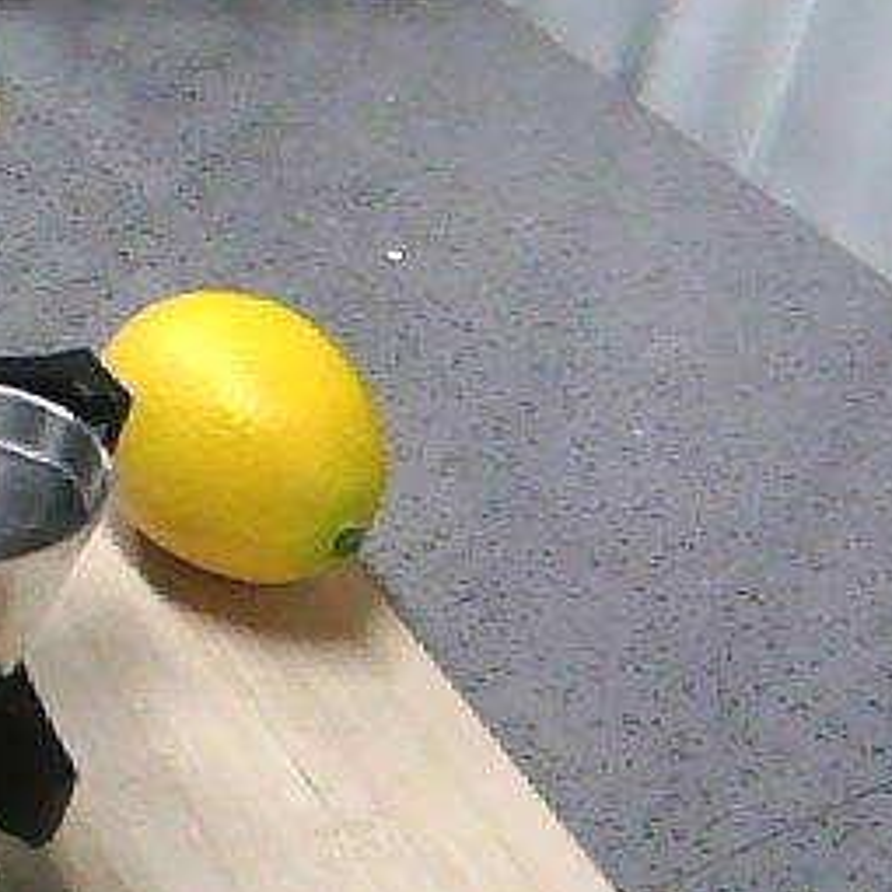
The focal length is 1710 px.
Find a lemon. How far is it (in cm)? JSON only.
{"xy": [246, 456], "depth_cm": 39.8}
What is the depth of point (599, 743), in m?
0.446
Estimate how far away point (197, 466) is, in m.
0.400
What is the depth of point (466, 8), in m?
0.899
